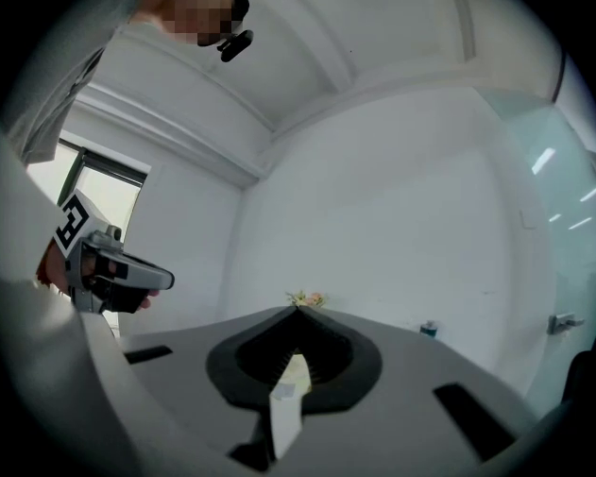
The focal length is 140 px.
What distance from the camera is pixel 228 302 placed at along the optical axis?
1310mm

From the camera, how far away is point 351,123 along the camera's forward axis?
0.878 m

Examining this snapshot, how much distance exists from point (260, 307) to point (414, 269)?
1020mm

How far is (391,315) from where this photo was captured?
1.675 feet

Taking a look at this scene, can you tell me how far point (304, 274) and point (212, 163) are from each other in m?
1.346

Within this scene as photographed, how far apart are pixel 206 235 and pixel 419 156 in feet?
6.030

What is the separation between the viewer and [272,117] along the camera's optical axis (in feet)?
5.747

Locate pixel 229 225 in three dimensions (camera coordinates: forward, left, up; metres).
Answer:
(1.542, 0.793, 0.151)

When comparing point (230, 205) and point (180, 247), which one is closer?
point (180, 247)

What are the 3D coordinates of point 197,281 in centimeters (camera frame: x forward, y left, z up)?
(126.3, 103.1, -45.1)

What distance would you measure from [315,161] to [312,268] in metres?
0.791

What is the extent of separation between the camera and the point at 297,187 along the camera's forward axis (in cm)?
107.3

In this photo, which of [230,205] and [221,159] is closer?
[221,159]

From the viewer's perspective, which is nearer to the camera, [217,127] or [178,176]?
[178,176]

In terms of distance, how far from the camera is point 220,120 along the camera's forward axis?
4.198 ft

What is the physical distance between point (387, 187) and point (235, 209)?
1545mm

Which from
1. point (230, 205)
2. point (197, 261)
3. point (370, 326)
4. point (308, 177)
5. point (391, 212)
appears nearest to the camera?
point (370, 326)

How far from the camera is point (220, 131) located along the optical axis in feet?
4.278

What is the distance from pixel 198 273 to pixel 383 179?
68.29 inches

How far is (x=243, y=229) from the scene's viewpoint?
1.418m

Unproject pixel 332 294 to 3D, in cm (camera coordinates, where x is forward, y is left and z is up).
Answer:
(70.9, -18.3, -29.3)

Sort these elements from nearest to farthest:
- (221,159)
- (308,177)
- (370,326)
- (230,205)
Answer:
(370,326)
(308,177)
(221,159)
(230,205)

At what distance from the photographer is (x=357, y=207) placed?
28.80 inches
